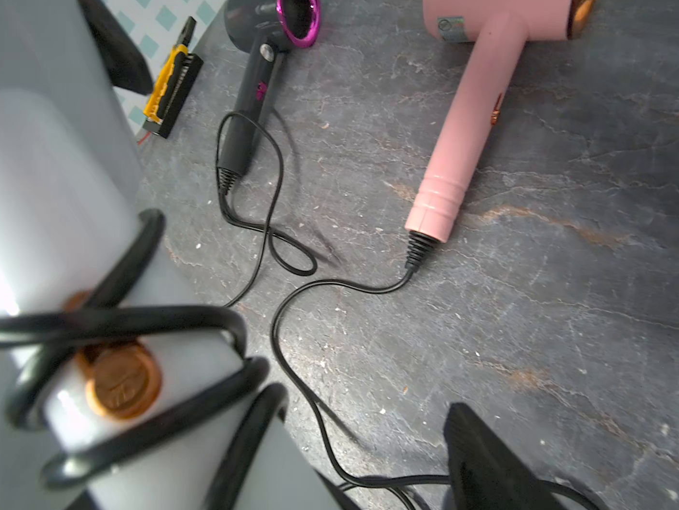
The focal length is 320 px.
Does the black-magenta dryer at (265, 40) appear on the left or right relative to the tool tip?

left

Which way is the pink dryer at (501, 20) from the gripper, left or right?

right

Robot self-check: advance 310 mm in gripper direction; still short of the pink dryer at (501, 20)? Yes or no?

no

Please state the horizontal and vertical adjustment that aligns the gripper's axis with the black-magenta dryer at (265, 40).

2.1 in to the left and 5.1 in up

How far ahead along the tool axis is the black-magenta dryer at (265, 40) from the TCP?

about 16.0 in

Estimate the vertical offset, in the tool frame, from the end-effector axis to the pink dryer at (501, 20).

5.0 in up

